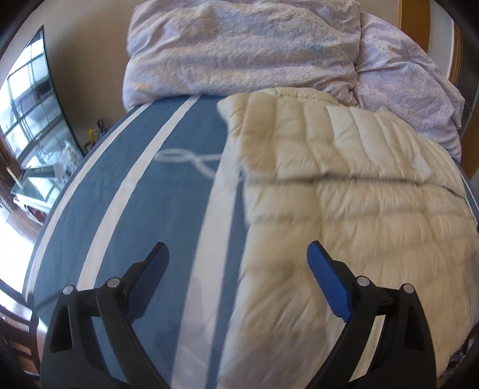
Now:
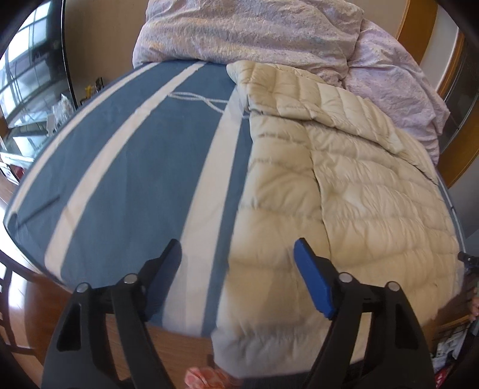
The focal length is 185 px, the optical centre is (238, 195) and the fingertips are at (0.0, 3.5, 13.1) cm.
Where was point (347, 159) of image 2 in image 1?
[367, 224]
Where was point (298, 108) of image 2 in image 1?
[304, 163]
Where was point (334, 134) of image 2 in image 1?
[352, 188]
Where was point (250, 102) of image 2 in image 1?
[242, 167]
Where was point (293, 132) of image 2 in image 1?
[298, 206]
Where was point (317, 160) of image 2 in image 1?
[329, 242]
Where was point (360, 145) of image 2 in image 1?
[384, 193]
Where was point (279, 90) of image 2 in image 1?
[280, 131]
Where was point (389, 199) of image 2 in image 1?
[414, 263]
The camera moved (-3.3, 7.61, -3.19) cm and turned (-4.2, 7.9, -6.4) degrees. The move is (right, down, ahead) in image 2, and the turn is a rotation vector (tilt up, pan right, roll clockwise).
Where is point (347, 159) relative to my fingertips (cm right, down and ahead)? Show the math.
In image 1: (367, 224)
Lens distortion: too large to triangulate
Depth ≈ 19.5 cm
Right of the camera ≈ 13.3 cm
Down from the camera ≈ -4.4 cm
Offset = (right, down, depth) − fingertips = (13.3, -4.4, 19.5) − (0.0, 3.5, 13.1) = (13.3, -7.9, 6.4) cm
If I closed now, would that point be between the fingertips? no
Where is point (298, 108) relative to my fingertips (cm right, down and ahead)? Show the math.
In image 1: (304, 163)
Lens distortion: too large to triangulate
Depth ≈ 22.1 cm
Right of the camera ≈ 8.0 cm
Down from the camera ≈ -11.8 cm
Offset = (right, down, depth) − fingertips = (8.0, -11.8, 22.1) − (0.0, 3.5, 13.1) = (8.0, -15.3, 9.0) cm
If I closed now, would that point be between the fingertips? no
